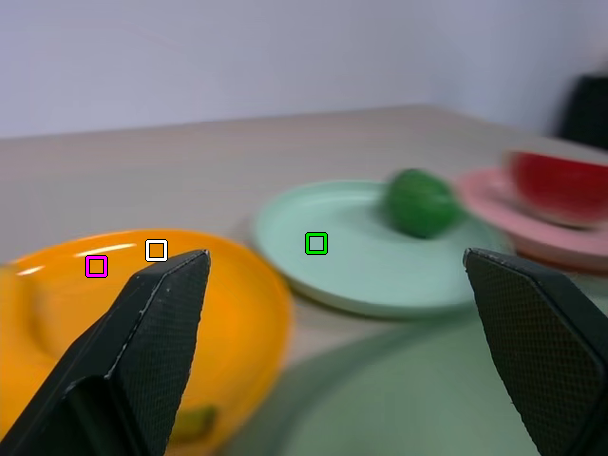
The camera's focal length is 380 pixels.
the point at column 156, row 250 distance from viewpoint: 11 inches
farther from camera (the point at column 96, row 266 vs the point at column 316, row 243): the point at column 316, row 243
